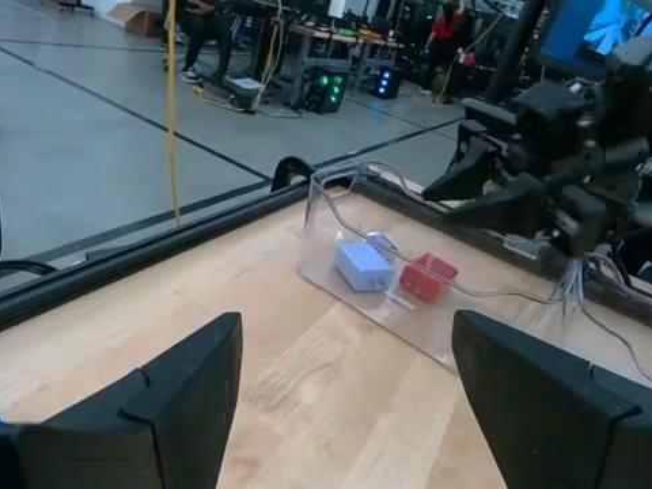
the spot at <337, 106> depth estimate: 5.2 m
the spot at <446, 382> distance from viewpoint: 0.4 m
3D dist the spot at <446, 382> to the spot at <204, 57>: 5.4 m
camera depth of the spot at <103, 33>: 5.2 m
the spot at <204, 57> depth (from camera): 5.0 m
the spot at <120, 194> camera distance: 2.3 m
the spot at <357, 404> distance to camera: 0.3 m
depth reading for the spot at <128, 97>: 3.7 m
